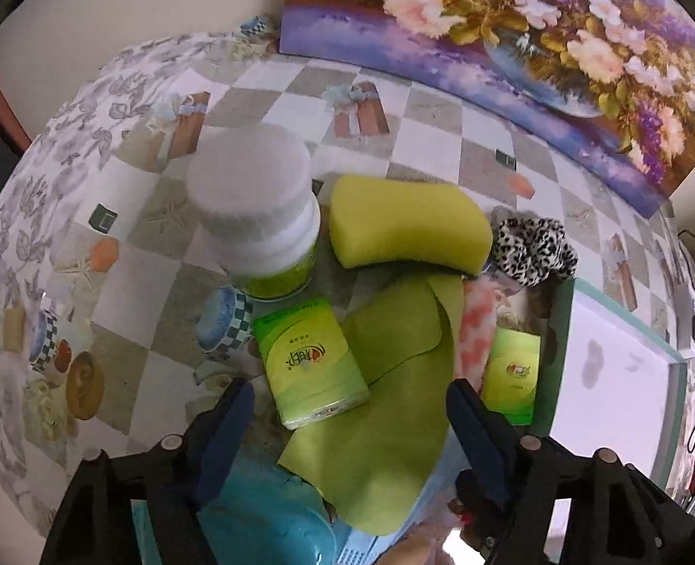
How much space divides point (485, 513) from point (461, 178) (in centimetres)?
24.6

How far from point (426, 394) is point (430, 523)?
0.378 feet

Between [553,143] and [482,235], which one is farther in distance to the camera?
[553,143]

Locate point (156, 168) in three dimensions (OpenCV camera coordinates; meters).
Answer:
(-0.167, -0.103, 0.210)

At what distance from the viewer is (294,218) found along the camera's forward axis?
0.113 metres

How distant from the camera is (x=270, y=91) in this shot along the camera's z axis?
0.257m

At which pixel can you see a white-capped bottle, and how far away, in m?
[257,213], 0.097 m

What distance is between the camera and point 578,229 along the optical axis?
24.0 centimetres

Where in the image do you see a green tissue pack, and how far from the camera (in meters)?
(313, 361), 0.146 meters

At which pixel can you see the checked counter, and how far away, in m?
(427, 130), 0.255 m

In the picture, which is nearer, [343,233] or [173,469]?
[173,469]

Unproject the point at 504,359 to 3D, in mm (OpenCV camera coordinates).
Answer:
(101, 48, 167)

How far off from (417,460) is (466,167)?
24.1 centimetres

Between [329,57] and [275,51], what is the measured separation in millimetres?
76

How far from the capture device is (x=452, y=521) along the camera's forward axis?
149mm

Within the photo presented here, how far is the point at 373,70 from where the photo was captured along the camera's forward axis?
0.285 meters

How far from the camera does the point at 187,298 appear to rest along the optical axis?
18.3cm

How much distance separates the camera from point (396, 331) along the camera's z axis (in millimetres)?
157

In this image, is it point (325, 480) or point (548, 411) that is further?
point (548, 411)

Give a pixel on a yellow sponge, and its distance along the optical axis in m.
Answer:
(408, 225), 0.164 m

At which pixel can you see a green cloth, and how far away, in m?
[388, 408], 0.133 m

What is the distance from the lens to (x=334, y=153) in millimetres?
233
